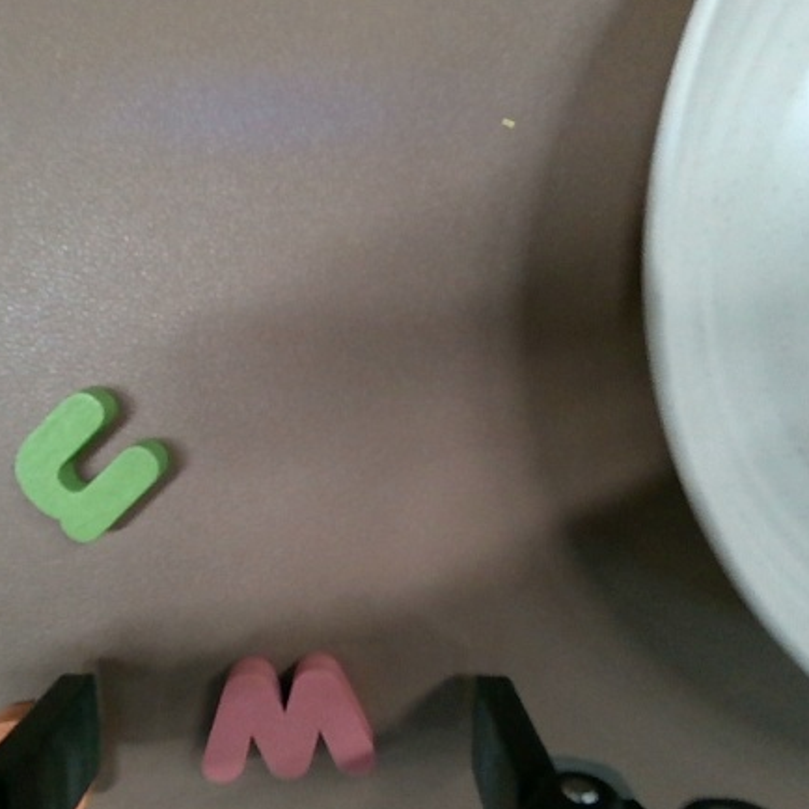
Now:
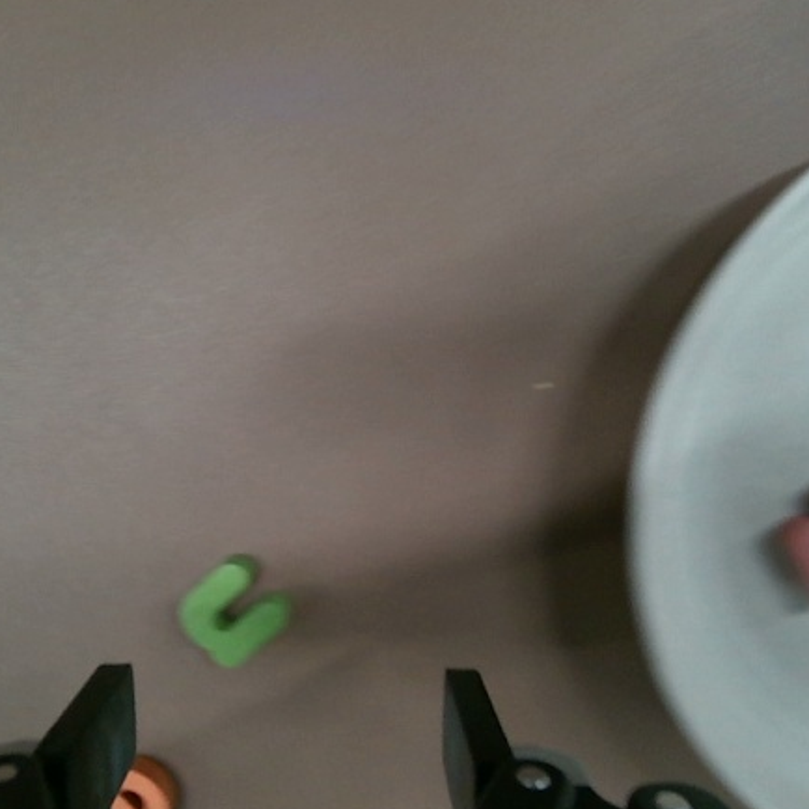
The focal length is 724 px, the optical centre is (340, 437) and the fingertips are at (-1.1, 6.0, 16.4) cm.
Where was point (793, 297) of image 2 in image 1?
out of view
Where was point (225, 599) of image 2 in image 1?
[77, 447]
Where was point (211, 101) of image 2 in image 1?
out of view
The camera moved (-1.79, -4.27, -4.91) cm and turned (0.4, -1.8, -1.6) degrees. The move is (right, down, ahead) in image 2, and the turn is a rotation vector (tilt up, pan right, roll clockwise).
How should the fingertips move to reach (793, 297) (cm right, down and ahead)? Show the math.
Match in image 1: out of view, so can't triangulate
Depth ≈ 17.1 cm
Right of the camera = (x - centre x) * depth / focal length = (793 - 340) * 17.1 / 724 = 10.7 cm
Down from the camera = (y - centre y) * depth / focal length = (297 - 437) * 17.1 / 724 = -3.3 cm
Offset = (right, down, depth) - fingertips = (10.7, -3.3, 17.1) - (-1.1, 6.0, 16.4) = (11.8, -9.3, 0.7) cm
If I closed now, would that point be between the fingertips? no
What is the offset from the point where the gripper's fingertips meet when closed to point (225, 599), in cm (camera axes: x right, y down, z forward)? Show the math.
Match in image 1: (77, 447)
Lens distortion: small
With the camera's turn undone = (77, 447) rotated by (-0.4, 1.8, 1.6) degrees = (102, 445)
Parallax in y = 445 - 599 = -154 px
Pixels from centre = 445 - 437 = 8 px
Depth = (focal length * move down - pixels from centre * move ahead) / parallax = (724 * (-4.27) - 8 * (-4.91)) / (-154) = (-3091.48 - (-39.28)) / (-154) = -3052.2 / (-154) = 19.8 cm
Right of the camera = (x - centre x) * depth / focal length = (225 - 340) * 19.8 / 724 = -3.1 cm
Down from the camera = (y - centre y) * depth / focal length = (599 - 437) * 19.8 / 724 = 4.4 cm
Offset = (right, down, depth) - fingertips = (-3.1, 4.4, 19.8) - (-1.1, 6.0, 16.4) = (-2.0, -1.6, 3.4) cm
If I closed now, would that point be between the fingertips? no
